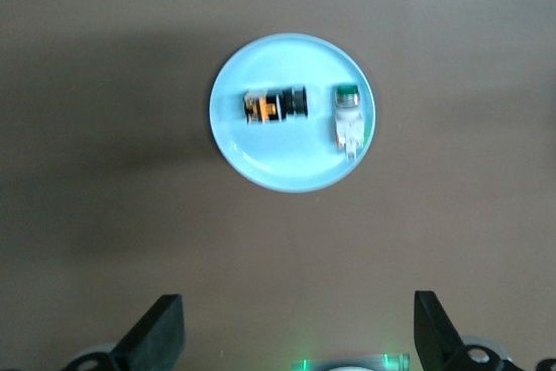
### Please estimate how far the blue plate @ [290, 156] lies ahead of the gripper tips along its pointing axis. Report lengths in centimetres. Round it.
31

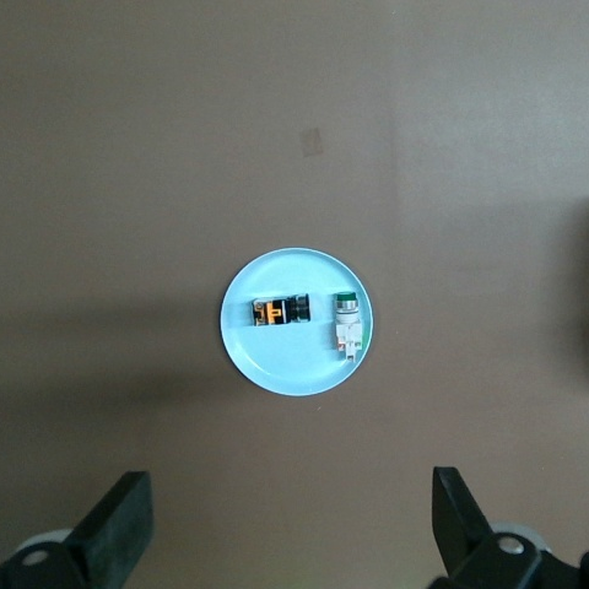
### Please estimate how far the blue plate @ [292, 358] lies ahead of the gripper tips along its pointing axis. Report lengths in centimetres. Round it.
43

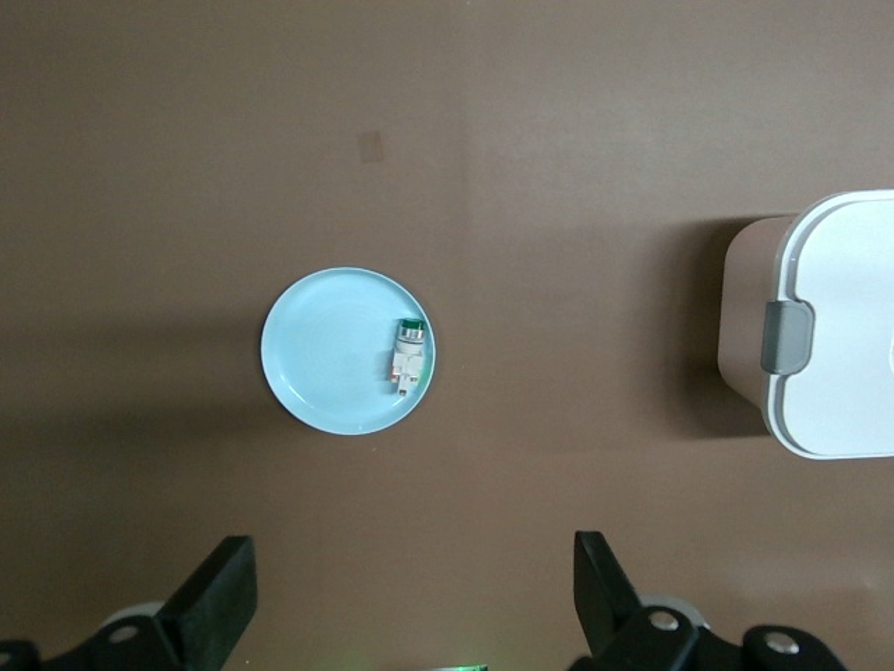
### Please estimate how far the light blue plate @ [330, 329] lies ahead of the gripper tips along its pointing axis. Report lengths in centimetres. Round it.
43

